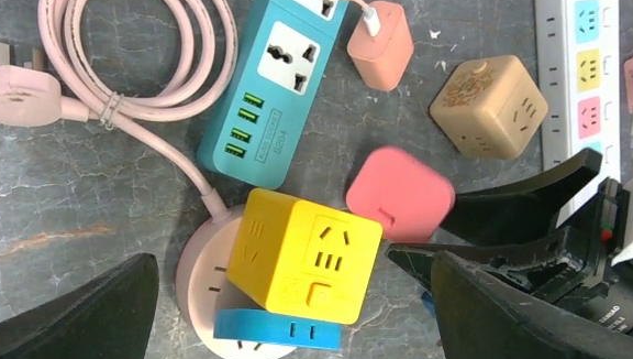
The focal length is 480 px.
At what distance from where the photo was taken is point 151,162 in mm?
282

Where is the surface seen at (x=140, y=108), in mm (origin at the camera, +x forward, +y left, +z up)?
(254, 95, 38)

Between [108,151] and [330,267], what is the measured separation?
14.3 centimetres

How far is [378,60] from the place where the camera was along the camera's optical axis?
1.013ft

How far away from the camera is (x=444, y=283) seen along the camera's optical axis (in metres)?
0.136

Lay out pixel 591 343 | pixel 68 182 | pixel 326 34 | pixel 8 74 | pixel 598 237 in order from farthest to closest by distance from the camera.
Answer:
pixel 326 34 → pixel 68 182 → pixel 598 237 → pixel 8 74 → pixel 591 343

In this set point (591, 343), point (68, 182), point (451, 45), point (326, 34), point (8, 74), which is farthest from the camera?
point (451, 45)

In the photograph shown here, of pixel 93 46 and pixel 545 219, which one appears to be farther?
pixel 545 219

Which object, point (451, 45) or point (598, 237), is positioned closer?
point (598, 237)

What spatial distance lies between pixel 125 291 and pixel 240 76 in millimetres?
180

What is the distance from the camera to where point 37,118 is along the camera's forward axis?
23.3cm

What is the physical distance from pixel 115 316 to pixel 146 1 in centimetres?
21.6

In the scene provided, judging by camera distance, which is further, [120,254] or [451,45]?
[451,45]

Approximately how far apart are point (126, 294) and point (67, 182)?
17.1cm

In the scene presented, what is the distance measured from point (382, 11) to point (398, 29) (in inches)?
0.59

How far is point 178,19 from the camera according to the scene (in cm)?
27.6

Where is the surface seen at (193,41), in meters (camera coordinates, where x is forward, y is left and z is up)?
(0.287, 0.074, 0.083)

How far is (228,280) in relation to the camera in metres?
0.280

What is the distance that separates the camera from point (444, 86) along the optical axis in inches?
15.17

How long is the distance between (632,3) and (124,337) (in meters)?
0.583

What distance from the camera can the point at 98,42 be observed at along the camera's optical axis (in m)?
0.262

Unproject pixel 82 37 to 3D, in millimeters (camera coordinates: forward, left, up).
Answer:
(258, 128, 77)

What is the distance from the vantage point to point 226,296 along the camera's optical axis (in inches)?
10.89
